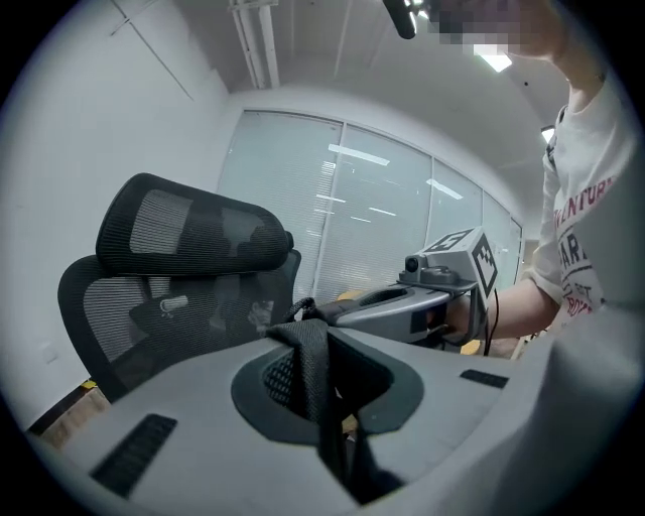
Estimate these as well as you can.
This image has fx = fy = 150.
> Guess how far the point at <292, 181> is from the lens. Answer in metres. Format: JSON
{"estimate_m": 1.284}
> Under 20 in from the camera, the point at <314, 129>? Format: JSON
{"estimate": false}
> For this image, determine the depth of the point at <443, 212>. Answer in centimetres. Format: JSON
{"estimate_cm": 144.6}
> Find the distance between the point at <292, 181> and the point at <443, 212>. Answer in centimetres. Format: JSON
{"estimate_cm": 168.9}
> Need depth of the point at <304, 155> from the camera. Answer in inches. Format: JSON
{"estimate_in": 49.9}
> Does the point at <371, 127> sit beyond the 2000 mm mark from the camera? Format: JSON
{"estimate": false}
